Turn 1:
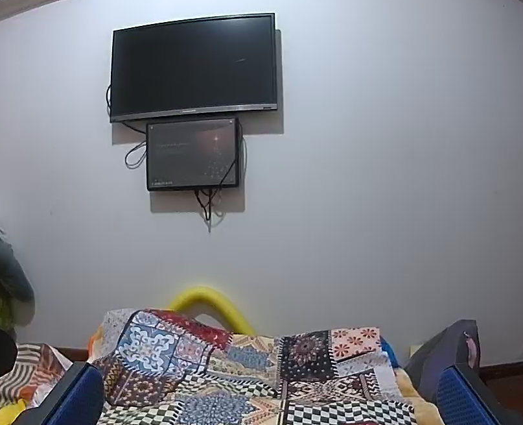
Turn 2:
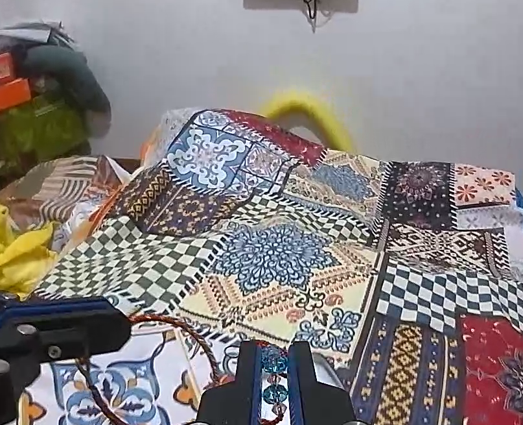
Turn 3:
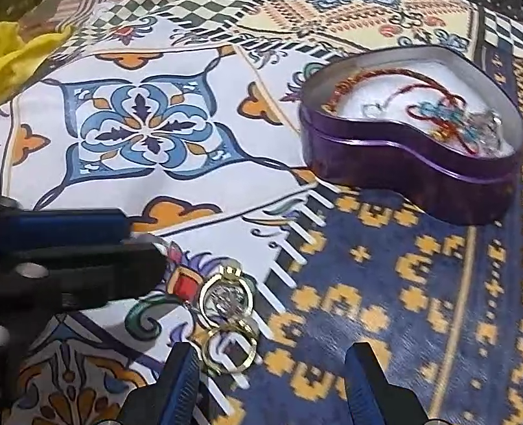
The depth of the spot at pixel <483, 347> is 0.1 metres.
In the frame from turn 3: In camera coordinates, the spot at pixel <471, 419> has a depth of 0.1 metres.
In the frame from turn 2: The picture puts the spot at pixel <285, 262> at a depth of 0.4 metres.
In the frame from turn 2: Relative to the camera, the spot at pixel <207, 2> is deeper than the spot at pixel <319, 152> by 0.5 metres.
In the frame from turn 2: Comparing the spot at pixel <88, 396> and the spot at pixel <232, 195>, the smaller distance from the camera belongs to the spot at pixel <88, 396>.
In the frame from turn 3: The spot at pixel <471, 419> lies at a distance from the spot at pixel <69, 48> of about 0.4 metres.
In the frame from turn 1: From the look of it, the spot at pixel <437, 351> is 1.5 metres from the camera.
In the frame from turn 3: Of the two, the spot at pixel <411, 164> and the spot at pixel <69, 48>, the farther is the spot at pixel <69, 48>.
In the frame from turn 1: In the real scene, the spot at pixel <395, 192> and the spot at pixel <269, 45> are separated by 0.8 metres, point to point.
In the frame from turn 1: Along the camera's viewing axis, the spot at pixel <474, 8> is 1.6 metres out.
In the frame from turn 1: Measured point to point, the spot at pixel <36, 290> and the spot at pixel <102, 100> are 1.0 metres apart.
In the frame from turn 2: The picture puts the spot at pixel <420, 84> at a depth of 1.3 metres.
